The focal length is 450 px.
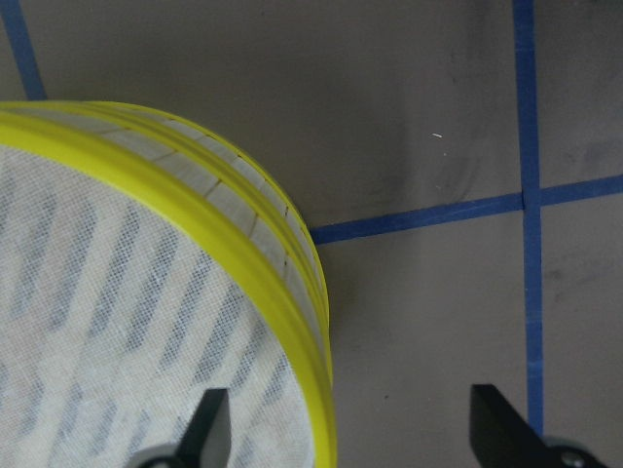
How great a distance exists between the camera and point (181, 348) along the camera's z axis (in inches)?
6.44

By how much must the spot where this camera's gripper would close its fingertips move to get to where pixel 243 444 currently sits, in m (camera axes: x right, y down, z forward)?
(-0.039, 0.023, 0.015)

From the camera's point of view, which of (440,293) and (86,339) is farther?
(440,293)

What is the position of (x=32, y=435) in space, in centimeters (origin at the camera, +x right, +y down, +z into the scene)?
(-11.0, 7.9, 17.2)

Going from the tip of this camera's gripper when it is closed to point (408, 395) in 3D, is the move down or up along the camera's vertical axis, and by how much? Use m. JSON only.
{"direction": "down", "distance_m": 0.040}

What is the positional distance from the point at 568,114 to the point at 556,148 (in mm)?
18

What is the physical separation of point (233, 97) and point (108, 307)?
0.118m

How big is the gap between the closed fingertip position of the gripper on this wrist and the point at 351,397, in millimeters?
122

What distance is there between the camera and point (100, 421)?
6.72 inches

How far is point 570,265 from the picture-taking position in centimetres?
25.4

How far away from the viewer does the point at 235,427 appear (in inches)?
6.79

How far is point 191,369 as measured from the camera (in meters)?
0.166

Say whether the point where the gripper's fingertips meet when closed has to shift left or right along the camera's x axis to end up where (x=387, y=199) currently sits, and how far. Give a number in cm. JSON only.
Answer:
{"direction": "right", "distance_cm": 2.7}

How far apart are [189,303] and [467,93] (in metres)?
0.167

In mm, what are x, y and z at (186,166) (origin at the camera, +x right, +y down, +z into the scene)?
(-39, -19, 134)

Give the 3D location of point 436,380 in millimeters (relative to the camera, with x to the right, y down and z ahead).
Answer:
(72, 91, 272)

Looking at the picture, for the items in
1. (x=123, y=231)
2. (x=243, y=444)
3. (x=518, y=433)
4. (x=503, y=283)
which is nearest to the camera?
(x=518, y=433)

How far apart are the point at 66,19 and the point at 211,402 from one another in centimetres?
19.0

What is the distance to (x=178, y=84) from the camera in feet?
0.723

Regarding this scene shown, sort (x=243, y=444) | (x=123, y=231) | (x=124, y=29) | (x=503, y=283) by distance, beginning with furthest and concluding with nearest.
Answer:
(x=503, y=283), (x=124, y=29), (x=243, y=444), (x=123, y=231)

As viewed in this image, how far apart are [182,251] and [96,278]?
3.2 cm

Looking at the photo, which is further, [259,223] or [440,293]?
[440,293]

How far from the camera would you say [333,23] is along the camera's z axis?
0.215 meters

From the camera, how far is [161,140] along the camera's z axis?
0.148 meters

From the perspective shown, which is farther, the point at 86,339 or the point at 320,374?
the point at 86,339

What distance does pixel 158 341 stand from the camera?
16.3cm

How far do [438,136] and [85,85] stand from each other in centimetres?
17.8
